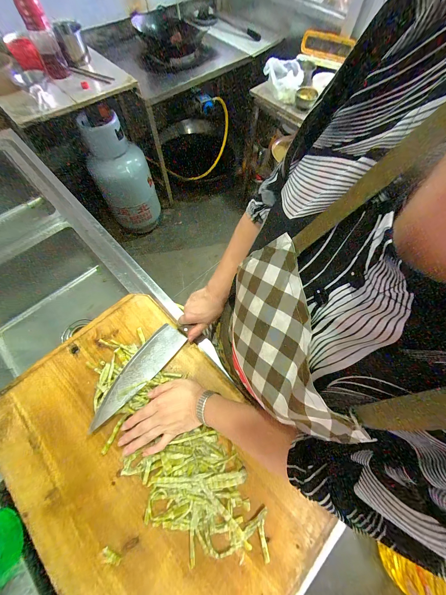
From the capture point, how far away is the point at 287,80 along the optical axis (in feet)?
3.895

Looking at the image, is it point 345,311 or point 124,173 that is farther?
point 124,173

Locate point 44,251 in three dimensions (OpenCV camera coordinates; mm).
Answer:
(-570, -149, 709)

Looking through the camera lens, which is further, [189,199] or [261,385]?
[189,199]

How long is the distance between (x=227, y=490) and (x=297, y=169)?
0.490 metres

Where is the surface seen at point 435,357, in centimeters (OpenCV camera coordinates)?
(12.8, 3.6, 13.4)

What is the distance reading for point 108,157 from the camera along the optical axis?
50.06 inches

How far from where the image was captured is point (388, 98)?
159 millimetres

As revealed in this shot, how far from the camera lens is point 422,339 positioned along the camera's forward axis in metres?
0.140

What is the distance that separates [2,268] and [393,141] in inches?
37.59

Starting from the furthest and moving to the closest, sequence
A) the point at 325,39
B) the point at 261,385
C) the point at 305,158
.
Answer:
the point at 325,39 → the point at 261,385 → the point at 305,158

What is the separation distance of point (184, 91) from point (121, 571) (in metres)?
2.092

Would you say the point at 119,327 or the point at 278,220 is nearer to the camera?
the point at 278,220

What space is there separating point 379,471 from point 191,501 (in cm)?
34.1

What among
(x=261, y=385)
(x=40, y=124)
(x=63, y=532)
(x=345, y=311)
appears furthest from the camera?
(x=40, y=124)

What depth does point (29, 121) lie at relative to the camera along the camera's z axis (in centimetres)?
108.9

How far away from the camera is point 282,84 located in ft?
3.938

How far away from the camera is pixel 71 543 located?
352mm

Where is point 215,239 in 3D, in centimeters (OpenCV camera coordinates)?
(-6.4, -50.6, 194.1)

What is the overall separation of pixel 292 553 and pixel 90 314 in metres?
0.872

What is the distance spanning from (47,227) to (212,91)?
1476 mm

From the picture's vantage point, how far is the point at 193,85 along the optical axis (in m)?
1.460

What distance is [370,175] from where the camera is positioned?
0.161 meters
